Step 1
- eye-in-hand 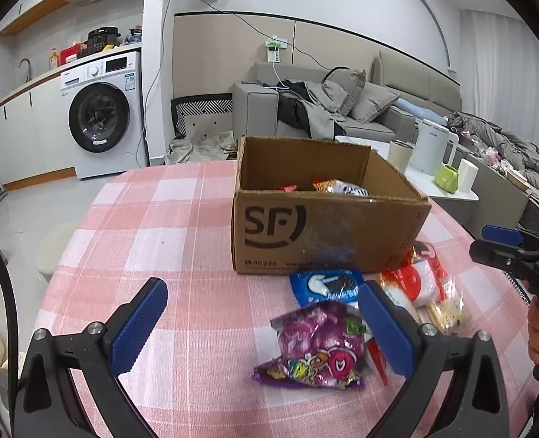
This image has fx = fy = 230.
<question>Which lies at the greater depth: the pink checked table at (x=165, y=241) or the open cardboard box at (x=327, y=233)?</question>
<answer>the pink checked table</answer>
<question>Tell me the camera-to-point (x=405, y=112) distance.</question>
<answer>149.6 cm</answer>
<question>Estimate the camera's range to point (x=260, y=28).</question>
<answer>144.4 cm</answer>
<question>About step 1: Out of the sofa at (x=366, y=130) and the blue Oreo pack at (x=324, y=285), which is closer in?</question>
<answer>the blue Oreo pack</answer>
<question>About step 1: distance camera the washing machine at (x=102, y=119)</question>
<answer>116.4 cm</answer>
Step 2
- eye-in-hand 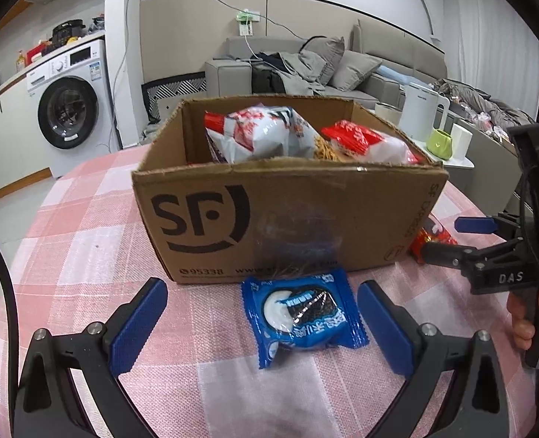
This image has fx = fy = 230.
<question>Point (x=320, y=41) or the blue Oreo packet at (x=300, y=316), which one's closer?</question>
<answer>the blue Oreo packet at (x=300, y=316)</answer>
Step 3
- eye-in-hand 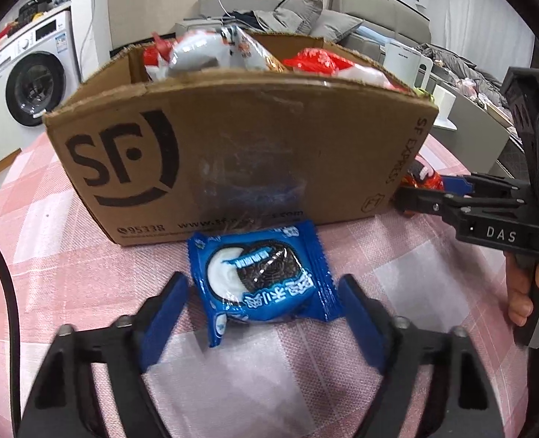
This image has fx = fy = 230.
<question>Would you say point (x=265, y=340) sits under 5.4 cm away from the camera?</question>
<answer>no</answer>
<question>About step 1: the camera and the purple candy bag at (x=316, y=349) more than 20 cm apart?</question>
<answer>no</answer>
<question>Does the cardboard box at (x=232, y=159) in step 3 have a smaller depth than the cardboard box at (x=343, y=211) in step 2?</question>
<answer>yes</answer>
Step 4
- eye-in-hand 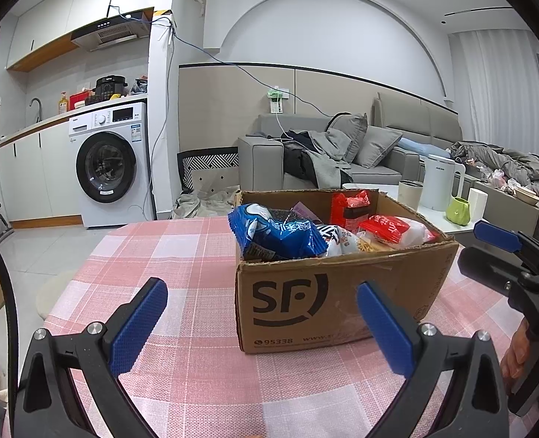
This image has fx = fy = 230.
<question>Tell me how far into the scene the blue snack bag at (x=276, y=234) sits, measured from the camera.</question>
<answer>16.0 cm</answer>
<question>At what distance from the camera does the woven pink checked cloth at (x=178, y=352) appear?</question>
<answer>17.8 cm</answer>
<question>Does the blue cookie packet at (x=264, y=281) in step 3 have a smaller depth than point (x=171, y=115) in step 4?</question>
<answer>yes</answer>
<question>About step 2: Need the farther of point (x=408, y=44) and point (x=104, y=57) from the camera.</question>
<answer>point (x=408, y=44)</answer>
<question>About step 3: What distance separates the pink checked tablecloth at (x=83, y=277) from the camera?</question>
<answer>10.7 cm</answer>
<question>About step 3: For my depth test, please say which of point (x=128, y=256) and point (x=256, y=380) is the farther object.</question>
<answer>point (x=128, y=256)</answer>
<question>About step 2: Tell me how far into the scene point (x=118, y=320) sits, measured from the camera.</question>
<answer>6.6 cm</answer>
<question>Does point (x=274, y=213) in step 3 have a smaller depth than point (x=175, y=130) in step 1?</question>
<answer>yes</answer>
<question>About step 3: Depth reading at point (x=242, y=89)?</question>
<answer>6.4 cm</answer>
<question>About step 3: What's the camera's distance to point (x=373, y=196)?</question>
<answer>13.0 cm</answer>
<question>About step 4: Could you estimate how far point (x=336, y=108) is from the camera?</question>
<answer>198.2 cm</answer>
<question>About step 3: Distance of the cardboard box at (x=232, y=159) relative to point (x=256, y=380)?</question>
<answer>10.2 cm</answer>
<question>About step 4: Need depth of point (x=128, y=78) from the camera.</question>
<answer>146.6 cm</answer>
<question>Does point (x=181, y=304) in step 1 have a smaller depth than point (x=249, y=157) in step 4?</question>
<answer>yes</answer>
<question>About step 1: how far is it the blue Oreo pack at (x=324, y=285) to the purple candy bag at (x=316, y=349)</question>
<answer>7.2 cm</answer>
